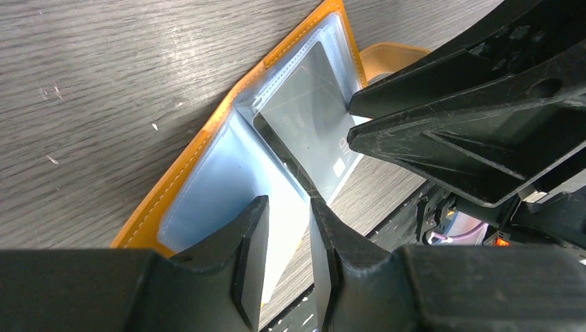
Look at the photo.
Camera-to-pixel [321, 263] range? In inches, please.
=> The camera depth at pixel [321, 263] is 3in.
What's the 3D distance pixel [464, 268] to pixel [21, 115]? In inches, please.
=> The 3D distance between pixel [464, 268] and pixel [21, 115] comes to 5in.
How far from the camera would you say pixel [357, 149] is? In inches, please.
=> The camera sees pixel [357, 149] at a depth of 6in.
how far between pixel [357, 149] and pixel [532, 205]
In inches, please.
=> Pixel [357, 149] and pixel [532, 205] sit about 11in from each other.
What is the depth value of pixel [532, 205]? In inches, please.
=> The depth of pixel [532, 205] is 13in.
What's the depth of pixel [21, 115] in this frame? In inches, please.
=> Pixel [21, 115] is at a depth of 4in.
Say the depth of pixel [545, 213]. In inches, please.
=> The camera sees pixel [545, 213] at a depth of 12in.
